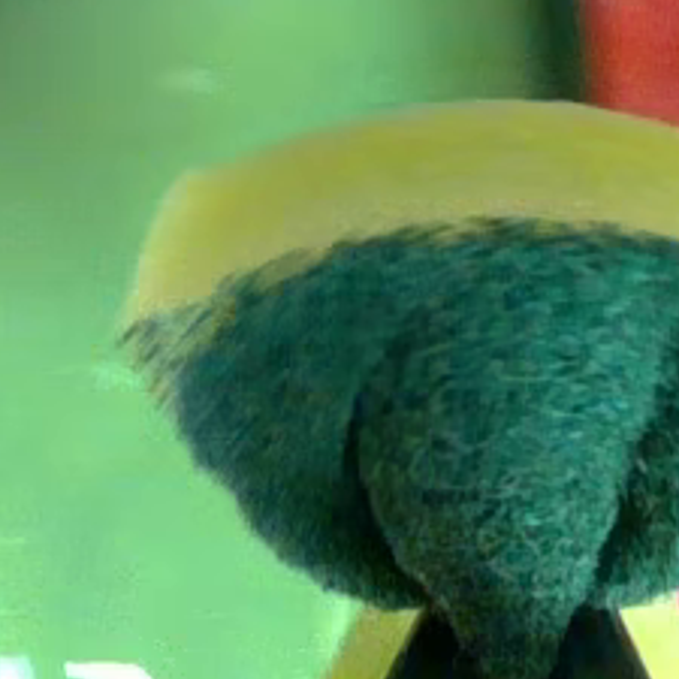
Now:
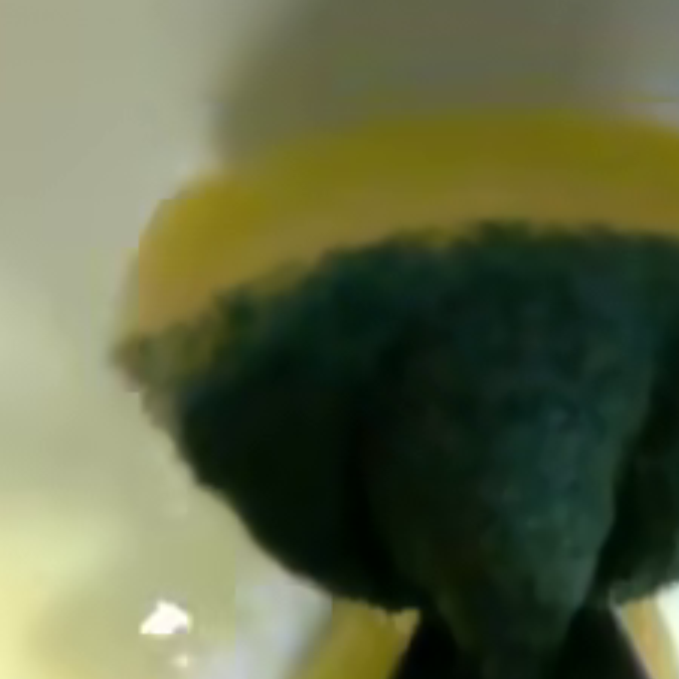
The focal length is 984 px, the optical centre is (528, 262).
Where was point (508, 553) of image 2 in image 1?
moved
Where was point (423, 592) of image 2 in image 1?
on the gripper
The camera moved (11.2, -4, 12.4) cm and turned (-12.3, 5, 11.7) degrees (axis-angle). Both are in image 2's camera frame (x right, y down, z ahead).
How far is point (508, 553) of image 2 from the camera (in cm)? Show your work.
In image 1: it moved, so can't triangulate
Depth by eye ≈ 7.5 cm
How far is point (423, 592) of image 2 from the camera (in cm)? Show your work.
In image 1: it moves with the camera, so can't triangulate
Depth by eye ≈ 7.9 cm
